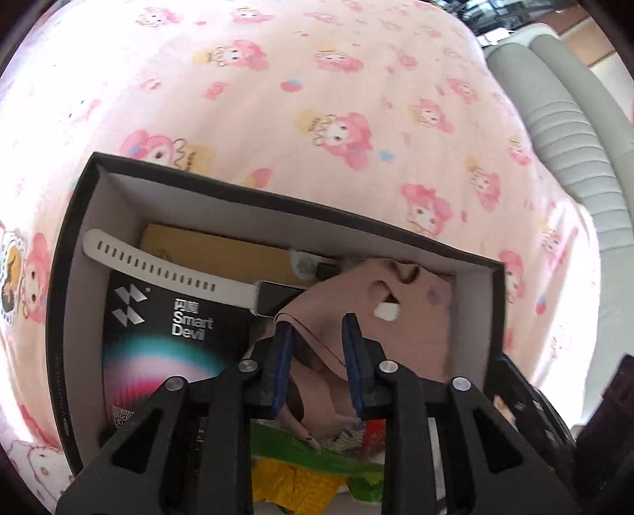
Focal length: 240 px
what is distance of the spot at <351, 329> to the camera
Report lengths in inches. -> 4.1
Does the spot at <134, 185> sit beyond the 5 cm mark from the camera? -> yes
